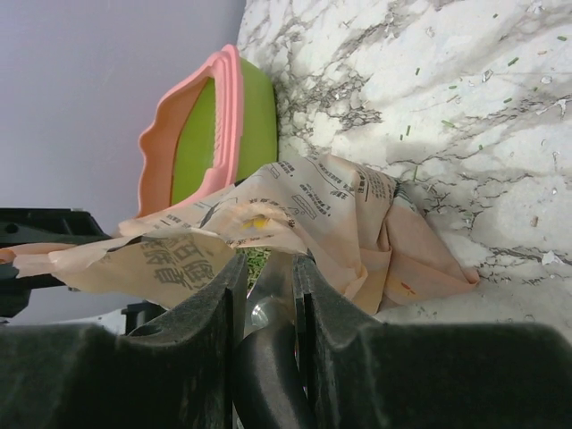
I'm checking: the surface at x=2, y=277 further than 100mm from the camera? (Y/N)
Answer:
Y
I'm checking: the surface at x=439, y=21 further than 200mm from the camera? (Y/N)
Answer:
Y
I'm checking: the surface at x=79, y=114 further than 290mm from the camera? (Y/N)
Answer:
Y
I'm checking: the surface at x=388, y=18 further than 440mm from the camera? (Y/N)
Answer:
N
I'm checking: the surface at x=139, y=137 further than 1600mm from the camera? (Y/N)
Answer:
N
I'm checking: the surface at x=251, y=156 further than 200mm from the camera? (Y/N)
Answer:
Y
